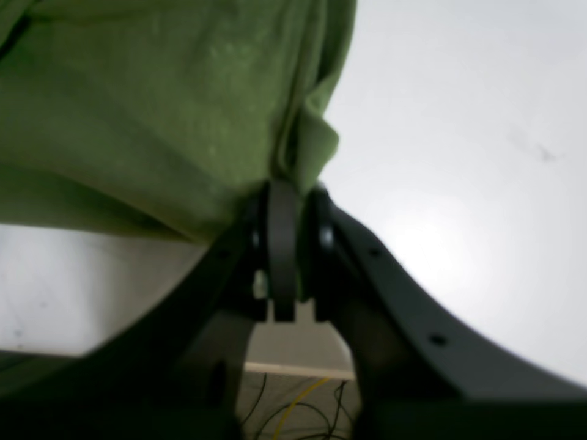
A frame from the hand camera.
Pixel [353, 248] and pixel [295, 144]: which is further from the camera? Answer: pixel [295, 144]
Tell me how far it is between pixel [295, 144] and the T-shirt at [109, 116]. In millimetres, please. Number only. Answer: 58
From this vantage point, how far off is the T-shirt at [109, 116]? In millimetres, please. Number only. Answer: 103
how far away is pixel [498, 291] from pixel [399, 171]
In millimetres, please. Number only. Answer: 56
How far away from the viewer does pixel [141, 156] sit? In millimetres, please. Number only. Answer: 104
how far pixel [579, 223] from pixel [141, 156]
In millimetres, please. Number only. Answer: 152
